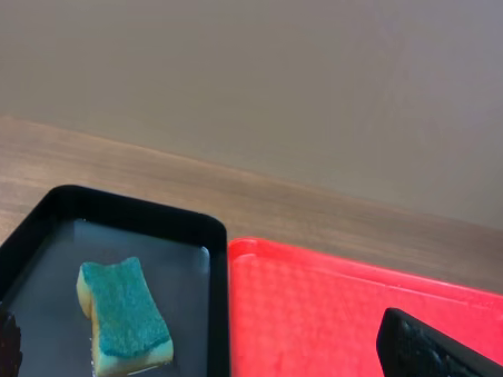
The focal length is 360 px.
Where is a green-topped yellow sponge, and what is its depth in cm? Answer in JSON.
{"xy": [125, 318], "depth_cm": 26.6}
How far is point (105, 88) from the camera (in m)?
0.567
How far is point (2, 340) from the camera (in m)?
0.090
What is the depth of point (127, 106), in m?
0.581
